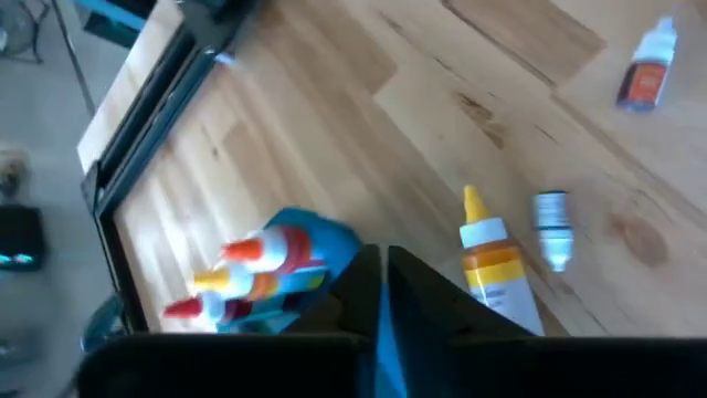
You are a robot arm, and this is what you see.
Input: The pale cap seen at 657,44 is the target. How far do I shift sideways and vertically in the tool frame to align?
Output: right by 15.4 cm and up by 7.0 cm
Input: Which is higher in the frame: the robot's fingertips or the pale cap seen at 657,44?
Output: the pale cap seen at 657,44
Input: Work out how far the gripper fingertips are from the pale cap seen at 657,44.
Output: about 20.5 cm
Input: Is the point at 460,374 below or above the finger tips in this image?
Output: below
